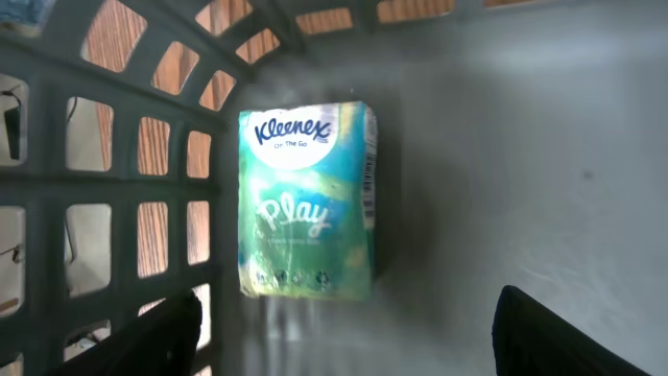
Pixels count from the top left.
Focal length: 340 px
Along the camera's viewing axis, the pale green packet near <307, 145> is 12.6 cm out.
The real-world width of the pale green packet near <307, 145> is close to 5.3 cm.
